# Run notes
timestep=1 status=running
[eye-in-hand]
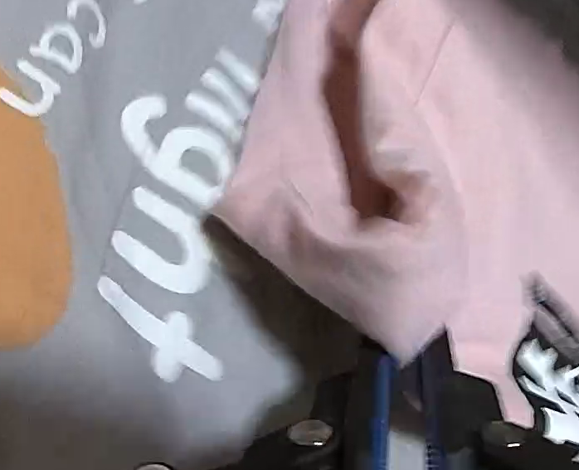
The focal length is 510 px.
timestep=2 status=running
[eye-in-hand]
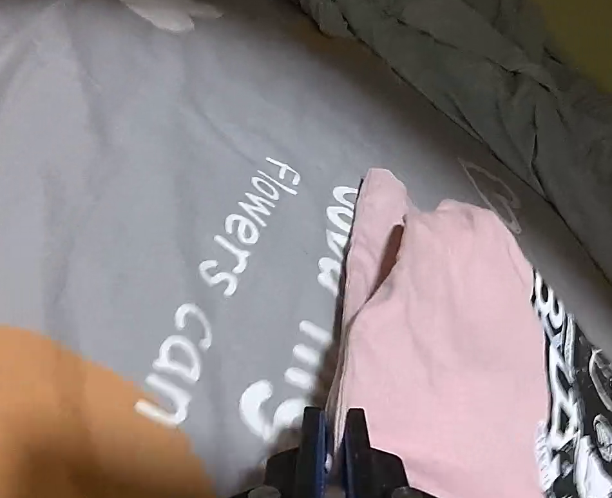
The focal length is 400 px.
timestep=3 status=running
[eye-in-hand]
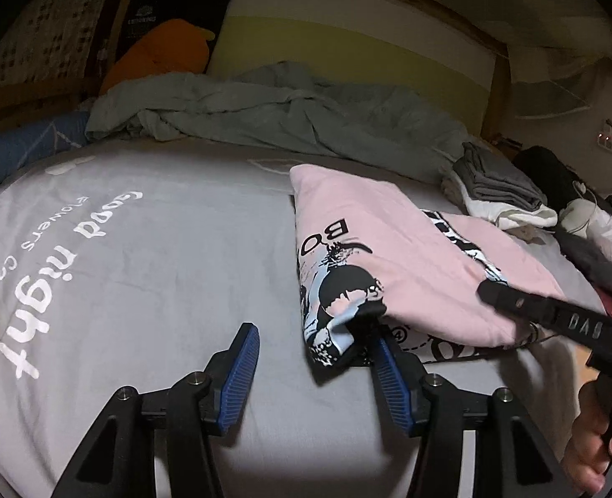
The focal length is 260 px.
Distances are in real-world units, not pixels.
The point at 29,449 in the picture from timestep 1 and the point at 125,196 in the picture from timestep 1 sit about 0.059 m from each other.
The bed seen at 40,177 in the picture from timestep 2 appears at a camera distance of 0.128 m.
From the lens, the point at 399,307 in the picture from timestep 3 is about 0.102 m away.
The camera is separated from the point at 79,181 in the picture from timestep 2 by 0.137 m.
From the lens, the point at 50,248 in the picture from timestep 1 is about 0.098 m away.
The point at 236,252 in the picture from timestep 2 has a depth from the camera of 0.156 m.
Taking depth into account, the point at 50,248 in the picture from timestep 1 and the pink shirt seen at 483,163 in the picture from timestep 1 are 0.162 m apart.
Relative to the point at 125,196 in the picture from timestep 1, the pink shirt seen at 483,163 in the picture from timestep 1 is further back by 0.080 m.
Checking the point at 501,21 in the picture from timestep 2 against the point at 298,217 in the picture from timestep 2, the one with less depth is the point at 298,217 in the picture from timestep 2.
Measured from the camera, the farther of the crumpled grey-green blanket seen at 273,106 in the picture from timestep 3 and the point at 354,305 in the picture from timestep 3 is the crumpled grey-green blanket seen at 273,106 in the picture from timestep 3.
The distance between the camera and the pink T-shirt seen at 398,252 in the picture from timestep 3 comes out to 0.144 m.
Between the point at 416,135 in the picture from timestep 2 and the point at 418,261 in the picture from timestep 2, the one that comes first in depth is the point at 418,261 in the picture from timestep 2.
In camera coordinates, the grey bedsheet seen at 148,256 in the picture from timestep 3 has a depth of 0.138 m.
